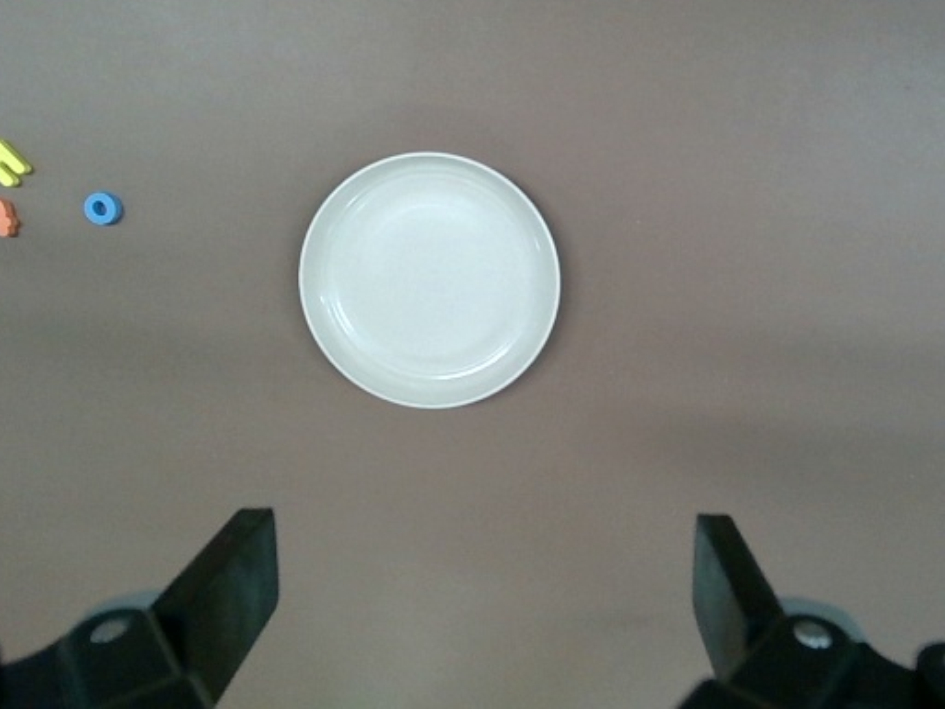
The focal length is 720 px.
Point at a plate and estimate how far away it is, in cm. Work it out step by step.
Location: (430, 258)
Edges: (299, 280), (559, 280)
Span in the image = 559 - 299 = 260 px
Real span ≈ 19.9 cm
Distance = focal length · real span / span in the image = 720 · 19.9 / 260 = 55.1 cm
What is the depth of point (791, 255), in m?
0.557
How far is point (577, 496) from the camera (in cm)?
59.2
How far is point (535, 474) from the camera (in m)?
0.590
